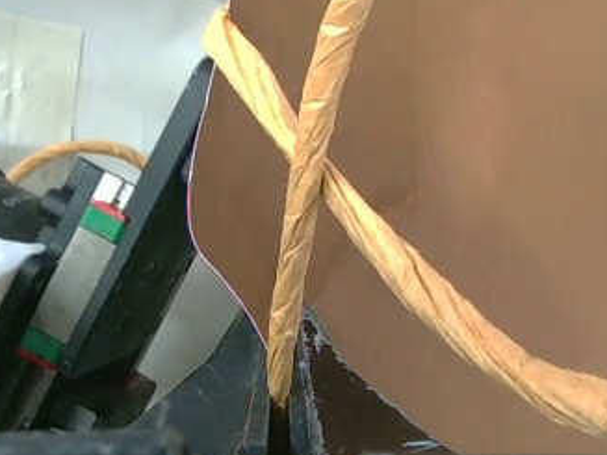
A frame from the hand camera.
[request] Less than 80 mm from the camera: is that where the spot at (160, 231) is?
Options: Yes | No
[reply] No
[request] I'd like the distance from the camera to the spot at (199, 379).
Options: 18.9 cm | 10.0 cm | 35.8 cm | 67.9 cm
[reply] 10.0 cm
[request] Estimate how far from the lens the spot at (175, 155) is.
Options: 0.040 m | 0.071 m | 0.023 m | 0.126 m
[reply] 0.126 m
